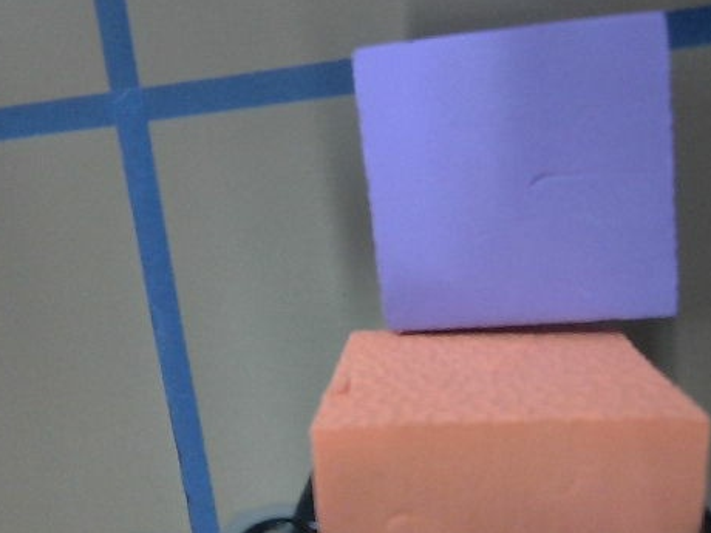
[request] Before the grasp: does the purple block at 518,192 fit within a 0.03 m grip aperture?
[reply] no
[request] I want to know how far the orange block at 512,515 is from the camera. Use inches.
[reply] roughly 4.3 in
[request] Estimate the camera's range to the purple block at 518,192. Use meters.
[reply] roughly 0.138 m
